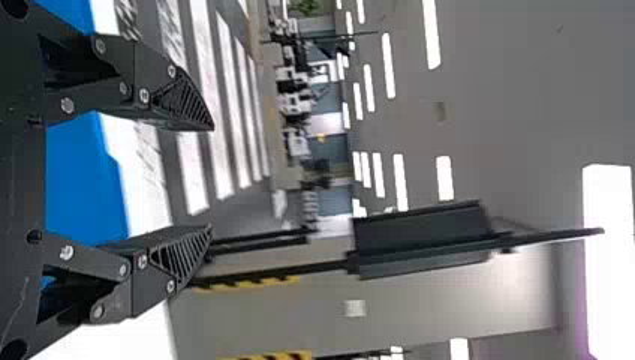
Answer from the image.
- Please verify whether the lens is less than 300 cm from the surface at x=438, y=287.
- Yes
